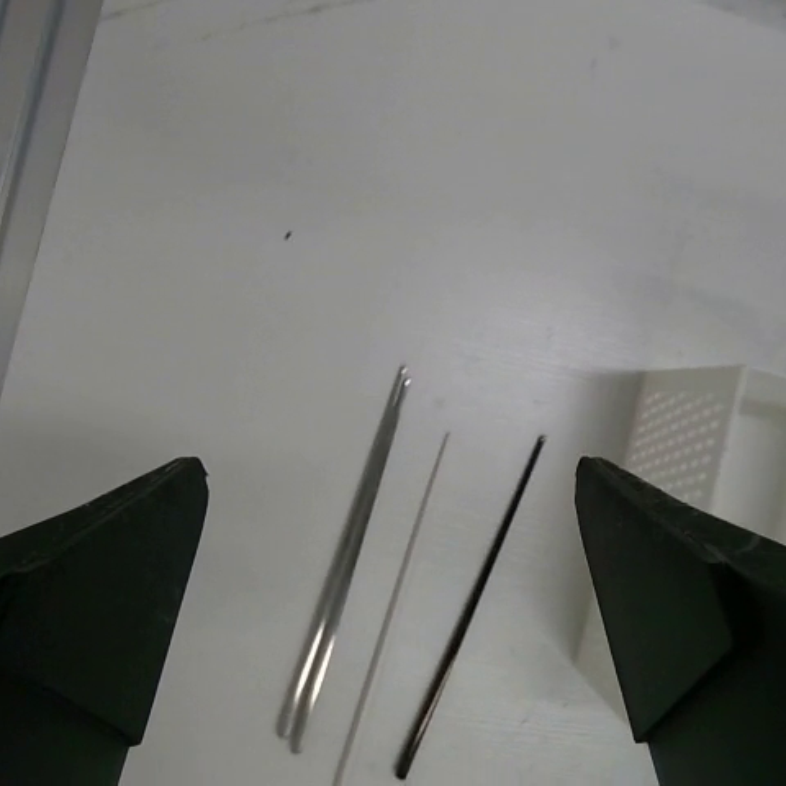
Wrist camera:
- Should the hand be moved left or right to match up with the chopstick located at (x=302, y=695)?
- left
- Is the dark stick located at (x=403, y=762) less than 40 centimetres from the gripper's fingertips? (Y/N)
- Y
